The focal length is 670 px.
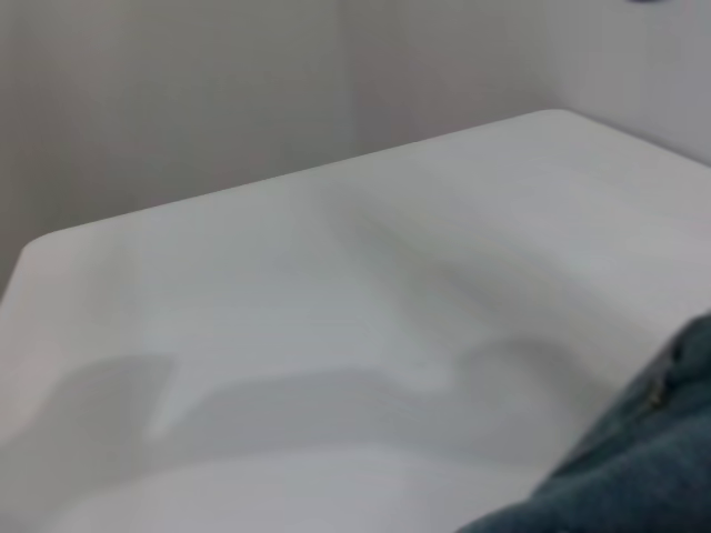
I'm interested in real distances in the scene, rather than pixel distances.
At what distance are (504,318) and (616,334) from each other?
0.062 m

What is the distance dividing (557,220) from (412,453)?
0.818 ft

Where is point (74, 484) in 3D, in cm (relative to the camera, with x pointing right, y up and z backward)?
(-14.0, -10.5, -33.0)

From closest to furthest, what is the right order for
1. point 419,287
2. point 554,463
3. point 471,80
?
point 554,463 → point 419,287 → point 471,80

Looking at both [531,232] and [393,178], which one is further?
[393,178]

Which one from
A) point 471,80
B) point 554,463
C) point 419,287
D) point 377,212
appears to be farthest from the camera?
point 471,80

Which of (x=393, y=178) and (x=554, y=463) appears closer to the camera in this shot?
(x=554, y=463)

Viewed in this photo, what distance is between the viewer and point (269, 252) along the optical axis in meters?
0.522

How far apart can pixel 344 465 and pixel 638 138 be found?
1.465 ft

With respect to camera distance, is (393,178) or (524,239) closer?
(524,239)

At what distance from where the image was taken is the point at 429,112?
898mm

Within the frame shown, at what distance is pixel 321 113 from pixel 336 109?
0.023m

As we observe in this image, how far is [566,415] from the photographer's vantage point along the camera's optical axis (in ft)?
1.058

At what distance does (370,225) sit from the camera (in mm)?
537

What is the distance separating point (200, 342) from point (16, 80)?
48.2 cm

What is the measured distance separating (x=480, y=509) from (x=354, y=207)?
0.334 m

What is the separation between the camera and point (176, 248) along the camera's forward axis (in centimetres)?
55.2

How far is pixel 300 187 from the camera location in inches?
24.86

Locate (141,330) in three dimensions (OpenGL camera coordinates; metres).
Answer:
(-0.147, -0.041, -0.448)

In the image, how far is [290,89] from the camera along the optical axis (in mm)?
883

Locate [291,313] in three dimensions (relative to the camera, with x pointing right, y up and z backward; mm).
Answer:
(-47, -29, -438)

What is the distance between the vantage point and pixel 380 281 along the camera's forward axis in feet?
1.502

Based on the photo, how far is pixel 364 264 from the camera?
481 mm
